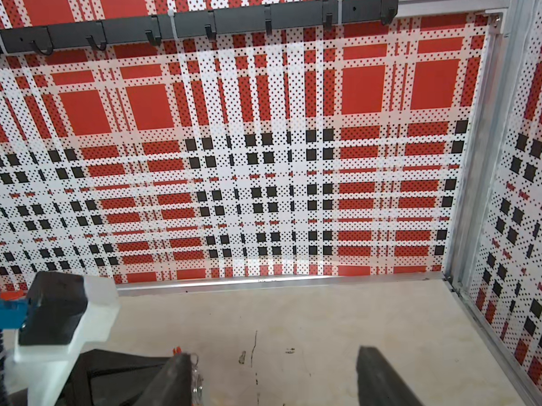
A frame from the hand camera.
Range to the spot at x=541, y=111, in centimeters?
42 cm.
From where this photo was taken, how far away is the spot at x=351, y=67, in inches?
19 in, roughly.
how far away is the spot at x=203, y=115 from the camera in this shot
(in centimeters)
Close to 54 cm.
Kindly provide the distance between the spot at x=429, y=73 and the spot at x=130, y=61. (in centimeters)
The distance is about 48 cm.
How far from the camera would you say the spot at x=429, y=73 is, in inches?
It's about 19 in away.
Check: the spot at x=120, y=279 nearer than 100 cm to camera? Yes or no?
yes
